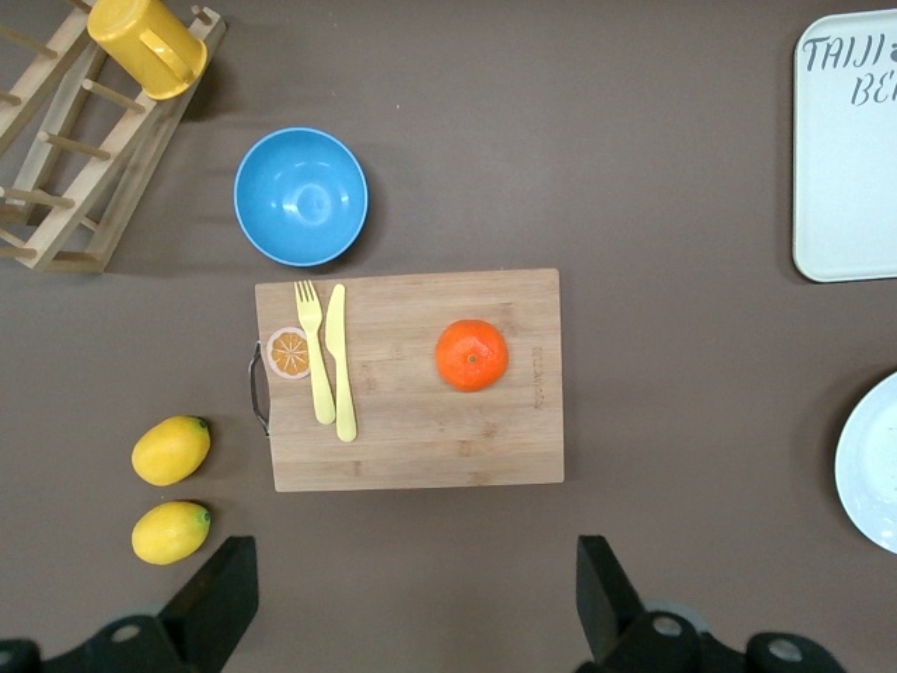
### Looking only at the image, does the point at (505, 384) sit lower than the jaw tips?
no

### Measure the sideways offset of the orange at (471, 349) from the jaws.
right by 2.8 cm

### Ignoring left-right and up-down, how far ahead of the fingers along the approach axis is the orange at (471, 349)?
37.1 cm

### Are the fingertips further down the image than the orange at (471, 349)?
yes

